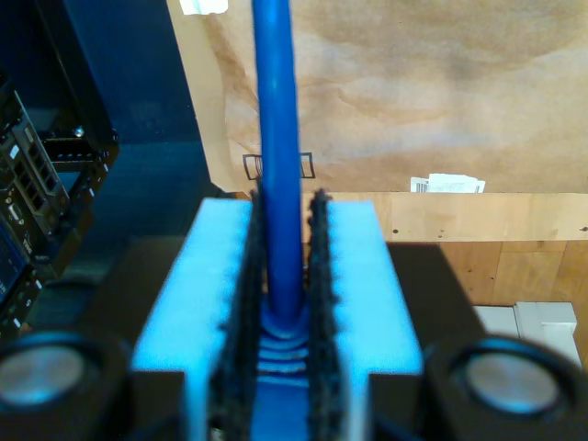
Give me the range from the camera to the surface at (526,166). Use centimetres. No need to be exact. Seen from the camera, the surface at (526,166) lies at a depth of 58 centimetres.
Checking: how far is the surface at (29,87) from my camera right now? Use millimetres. The depth of the surface at (29,87) is 636 millimetres.
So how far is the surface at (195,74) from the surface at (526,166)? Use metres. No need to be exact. Measured in 3D, the distance from the surface at (195,74) to the surface at (526,166) is 0.36 metres.
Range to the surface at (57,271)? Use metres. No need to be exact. The surface at (57,271) sits 0.54 metres from the camera.
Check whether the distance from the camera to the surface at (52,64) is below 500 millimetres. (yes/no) No
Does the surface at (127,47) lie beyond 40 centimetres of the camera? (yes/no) Yes
